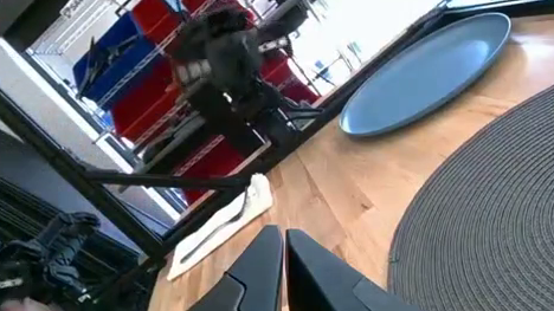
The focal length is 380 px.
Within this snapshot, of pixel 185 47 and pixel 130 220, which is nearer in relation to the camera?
pixel 185 47

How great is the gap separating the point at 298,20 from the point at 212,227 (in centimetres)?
70.3

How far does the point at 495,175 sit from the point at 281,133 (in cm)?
45.4

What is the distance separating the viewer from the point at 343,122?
25.13 inches

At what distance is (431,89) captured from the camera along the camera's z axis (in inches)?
21.72

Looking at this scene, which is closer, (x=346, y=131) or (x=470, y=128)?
(x=470, y=128)

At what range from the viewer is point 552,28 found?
0.48 metres

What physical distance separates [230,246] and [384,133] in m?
0.28

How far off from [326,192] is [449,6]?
467mm

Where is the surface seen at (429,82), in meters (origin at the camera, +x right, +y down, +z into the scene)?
(0.217, -0.104, 0.575)

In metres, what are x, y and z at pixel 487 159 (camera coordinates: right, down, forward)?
(0.194, 0.004, 0.371)

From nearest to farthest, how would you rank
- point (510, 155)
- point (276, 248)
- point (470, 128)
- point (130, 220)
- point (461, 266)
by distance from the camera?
1. point (276, 248)
2. point (461, 266)
3. point (510, 155)
4. point (470, 128)
5. point (130, 220)

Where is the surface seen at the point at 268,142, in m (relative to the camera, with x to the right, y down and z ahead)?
(-0.020, -0.026, 0.808)

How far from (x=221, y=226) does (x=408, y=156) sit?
1.174 feet

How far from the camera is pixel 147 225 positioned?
0.78 metres

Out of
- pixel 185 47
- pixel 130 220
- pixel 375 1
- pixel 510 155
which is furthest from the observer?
pixel 375 1

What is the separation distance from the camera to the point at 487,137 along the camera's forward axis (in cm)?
39.7

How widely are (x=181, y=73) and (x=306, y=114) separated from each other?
281mm

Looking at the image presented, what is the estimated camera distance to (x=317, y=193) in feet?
1.77

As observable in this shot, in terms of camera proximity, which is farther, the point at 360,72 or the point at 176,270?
the point at 360,72

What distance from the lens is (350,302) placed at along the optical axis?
0.213 feet

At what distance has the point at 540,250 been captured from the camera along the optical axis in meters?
0.26

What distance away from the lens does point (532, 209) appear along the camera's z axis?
0.29 metres
